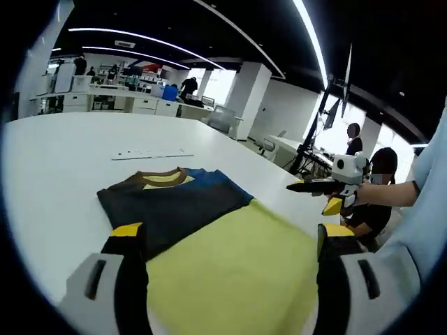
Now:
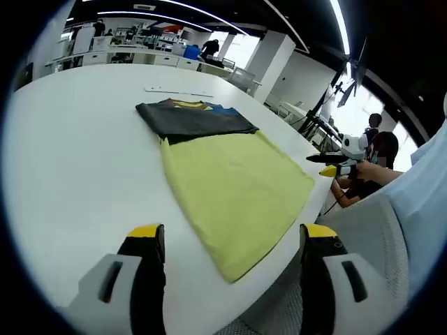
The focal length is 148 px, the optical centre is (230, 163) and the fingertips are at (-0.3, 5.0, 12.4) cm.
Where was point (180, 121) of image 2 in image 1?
[154, 218]
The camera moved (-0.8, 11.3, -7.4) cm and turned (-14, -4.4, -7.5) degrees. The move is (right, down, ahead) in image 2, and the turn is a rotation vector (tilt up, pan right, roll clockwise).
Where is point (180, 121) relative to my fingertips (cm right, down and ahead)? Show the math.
In image 1: (154, 218)
Lens distortion: too large to triangulate
Estimated depth ~ 30.7 cm
Right of the camera ~ -11.2 cm
Down from the camera ~ -9.4 cm
Offset = (right, down, depth) - fingertips = (-11.2, -9.4, 30.7) - (-0.3, 5.0, 12.4) = (-10.9, -14.4, 18.3) cm
Is that point where the fingertips would close? no
